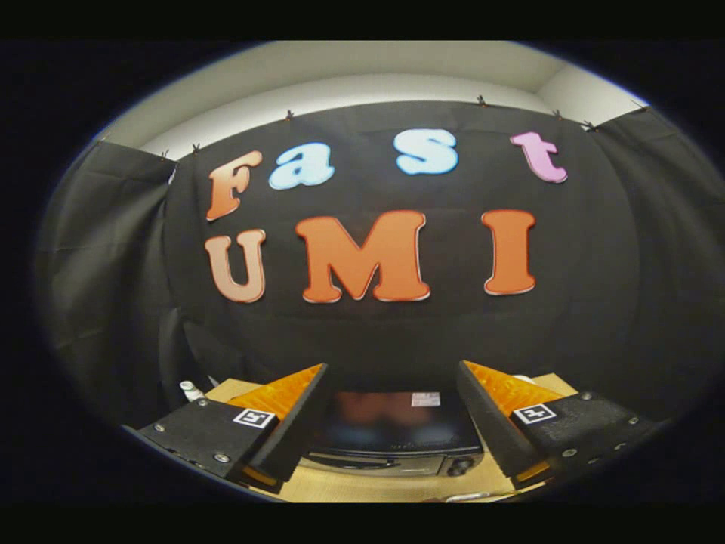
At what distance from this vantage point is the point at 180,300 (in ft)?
3.033

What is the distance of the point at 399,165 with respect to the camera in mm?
668

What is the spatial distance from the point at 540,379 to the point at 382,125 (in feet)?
3.574

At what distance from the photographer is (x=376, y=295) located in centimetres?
69.0

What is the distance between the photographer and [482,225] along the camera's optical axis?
24.41 inches

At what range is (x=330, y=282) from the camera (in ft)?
2.361

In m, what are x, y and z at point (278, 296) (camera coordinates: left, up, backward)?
(0.276, -0.088, -0.772)

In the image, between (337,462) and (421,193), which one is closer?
(337,462)

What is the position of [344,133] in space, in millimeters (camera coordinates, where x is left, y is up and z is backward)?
(75, 529, -704)

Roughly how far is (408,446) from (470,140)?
920 millimetres

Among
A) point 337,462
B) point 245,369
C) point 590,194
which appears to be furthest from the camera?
point 245,369

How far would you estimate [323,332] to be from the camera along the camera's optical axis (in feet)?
2.432

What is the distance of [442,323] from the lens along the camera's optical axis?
0.653m

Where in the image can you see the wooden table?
[356, 487]

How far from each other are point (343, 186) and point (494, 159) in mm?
477

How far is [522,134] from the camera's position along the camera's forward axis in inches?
23.03

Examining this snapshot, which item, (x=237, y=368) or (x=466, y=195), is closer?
(x=466, y=195)

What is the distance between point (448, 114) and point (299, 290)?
0.841 metres
